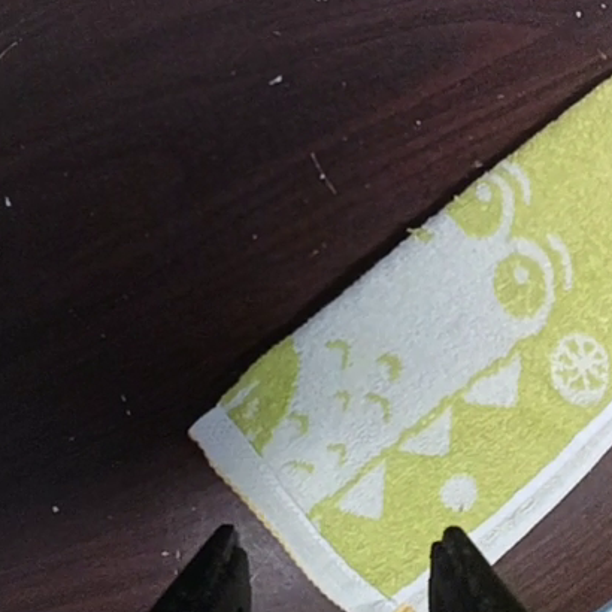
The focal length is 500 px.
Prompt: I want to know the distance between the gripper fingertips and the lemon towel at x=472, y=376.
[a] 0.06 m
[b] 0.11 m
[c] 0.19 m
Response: b

